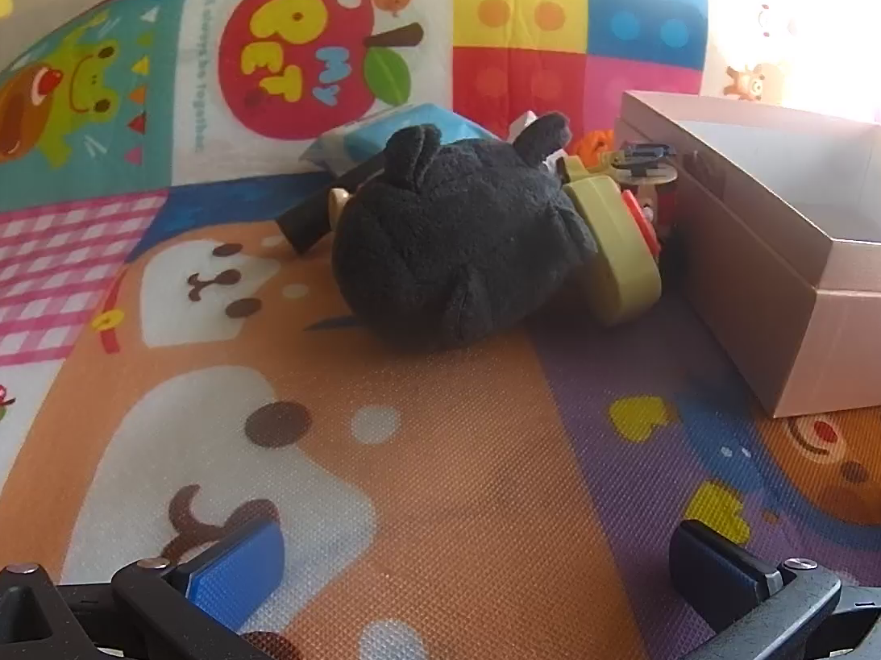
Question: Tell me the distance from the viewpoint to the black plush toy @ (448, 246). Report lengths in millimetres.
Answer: 182

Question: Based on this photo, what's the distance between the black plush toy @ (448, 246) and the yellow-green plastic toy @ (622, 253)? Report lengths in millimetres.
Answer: 66

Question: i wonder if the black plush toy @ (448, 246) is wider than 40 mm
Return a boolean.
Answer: true

